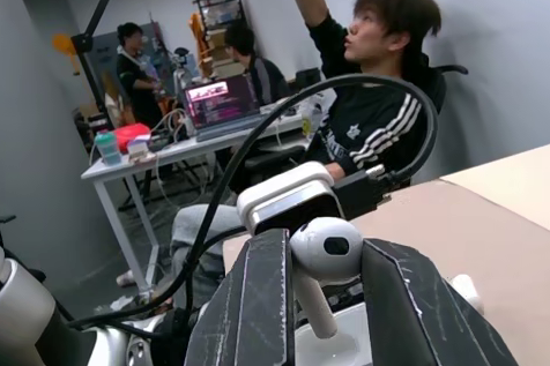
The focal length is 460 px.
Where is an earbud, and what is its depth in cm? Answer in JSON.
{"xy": [328, 245], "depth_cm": 10.3}
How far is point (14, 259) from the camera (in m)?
0.300
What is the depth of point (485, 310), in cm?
43.9
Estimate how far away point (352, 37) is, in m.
1.213
